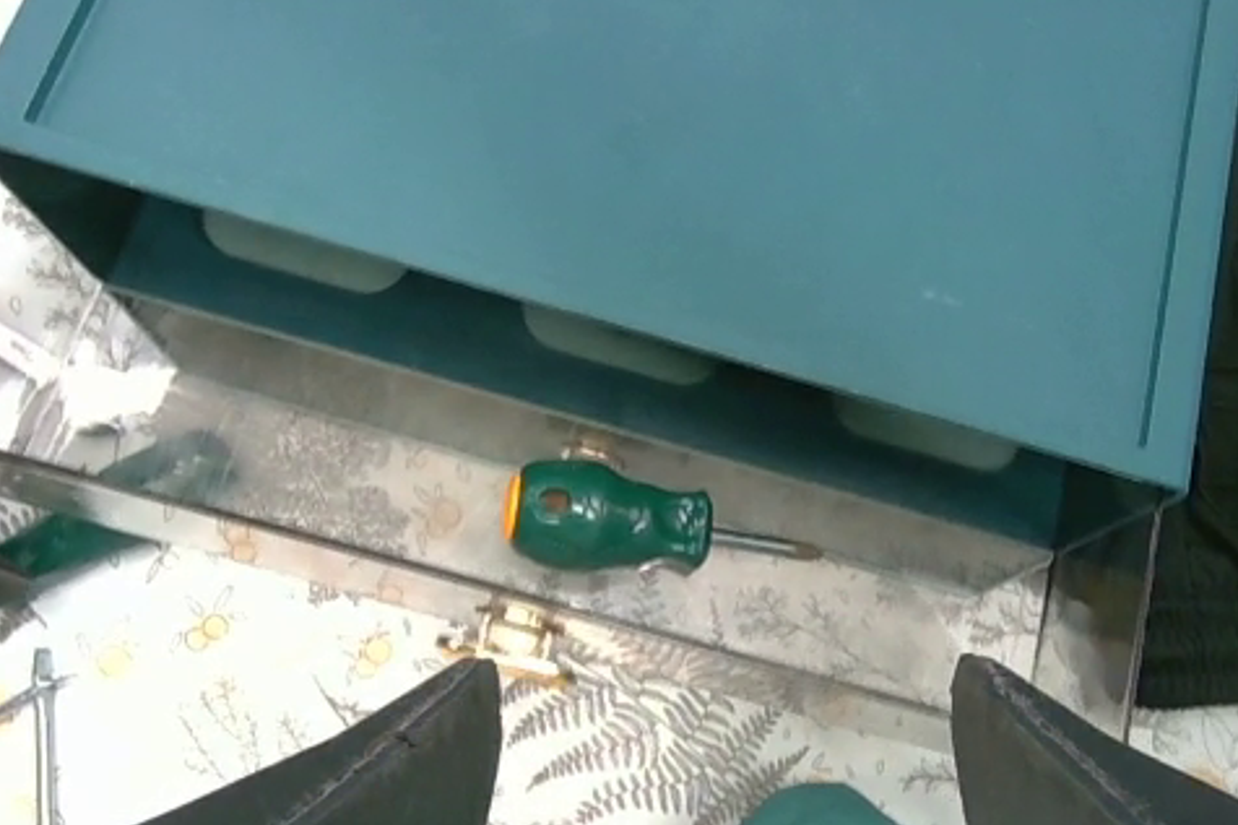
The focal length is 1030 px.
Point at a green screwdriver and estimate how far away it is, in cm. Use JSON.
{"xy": [573, 513], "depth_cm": 29.1}
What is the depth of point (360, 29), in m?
0.273
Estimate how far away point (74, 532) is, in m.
0.364
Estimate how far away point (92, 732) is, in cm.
36.9
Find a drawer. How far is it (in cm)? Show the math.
Position in the image: (908, 188)
Edge pixels: (55, 232), (1221, 232)
Size in the image = 1221 - 55 = 1166 px
Physical size ≈ 34.0 cm
Depth = focal length * physical size / size in the image = 1030 * 34.0 / 1166 = 30.0 cm
